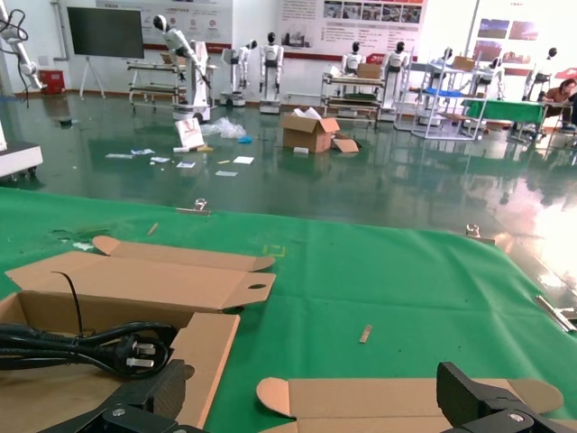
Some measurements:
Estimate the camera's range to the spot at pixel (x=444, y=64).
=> 4.71 m
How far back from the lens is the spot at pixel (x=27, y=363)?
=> 0.33 m
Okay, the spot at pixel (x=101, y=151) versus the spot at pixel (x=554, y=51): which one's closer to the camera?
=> the spot at pixel (x=101, y=151)
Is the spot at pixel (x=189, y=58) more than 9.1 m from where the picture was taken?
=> no
